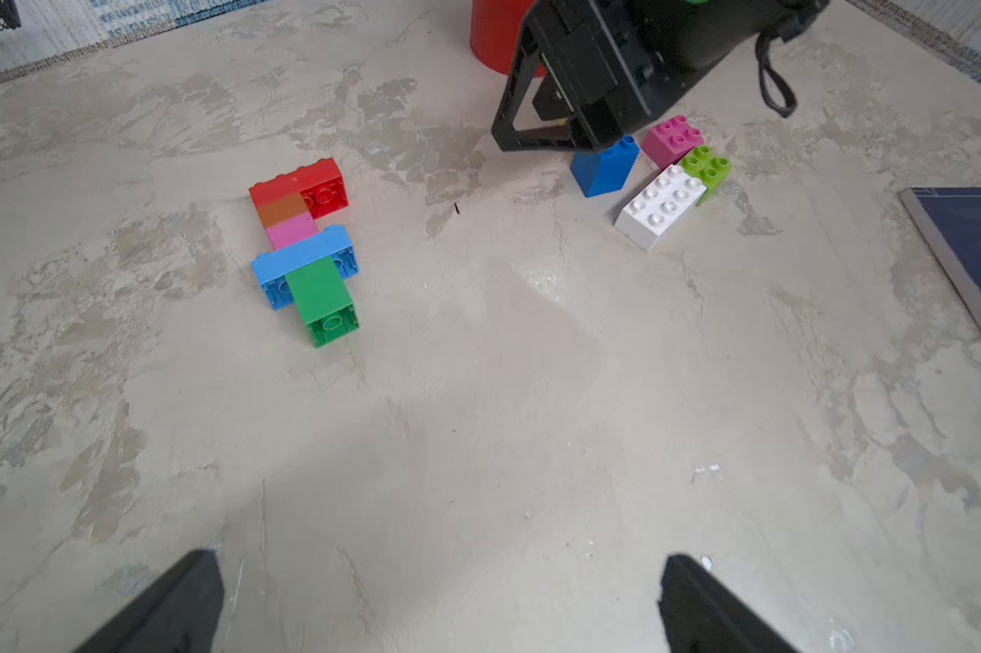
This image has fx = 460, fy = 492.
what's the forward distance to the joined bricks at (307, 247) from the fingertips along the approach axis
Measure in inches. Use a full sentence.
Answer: Along the gripper's pointing direction, the joined bricks at (307, 247) lies ahead of the fingertips by 8.7 in.
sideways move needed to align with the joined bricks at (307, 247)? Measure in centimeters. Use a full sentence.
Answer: Laterally, the joined bricks at (307, 247) lies away from the gripper tips by 9.0 cm left.
